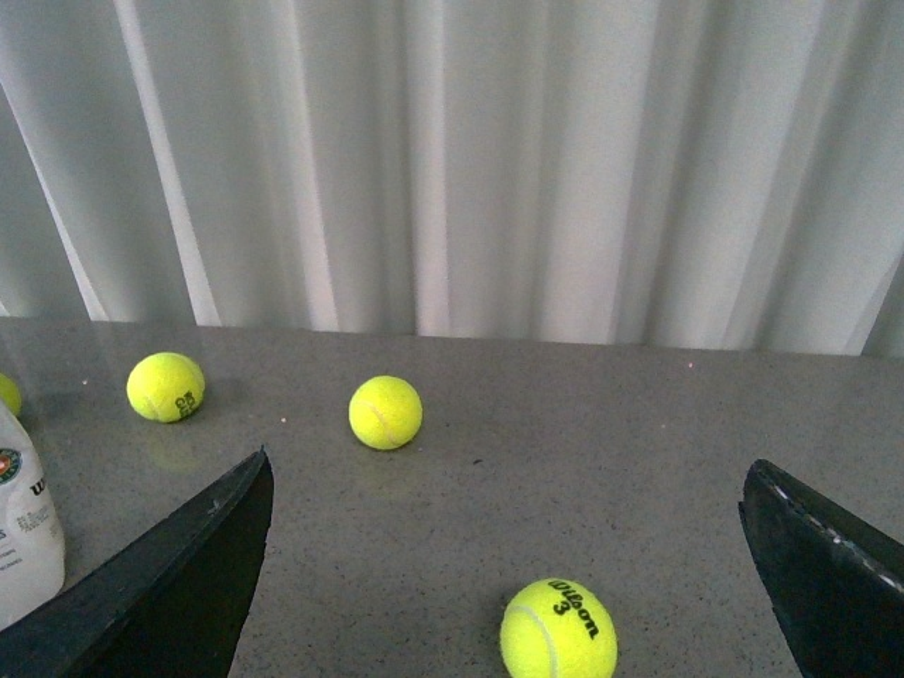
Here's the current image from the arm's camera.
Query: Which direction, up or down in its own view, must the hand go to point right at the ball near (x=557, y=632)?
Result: down
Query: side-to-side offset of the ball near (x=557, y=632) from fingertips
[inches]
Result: right: 1.9
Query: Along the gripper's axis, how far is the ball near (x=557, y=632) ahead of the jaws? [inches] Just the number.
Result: 4.2
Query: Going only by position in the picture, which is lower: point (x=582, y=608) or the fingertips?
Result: point (x=582, y=608)
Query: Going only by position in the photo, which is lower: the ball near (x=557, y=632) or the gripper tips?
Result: the ball near (x=557, y=632)
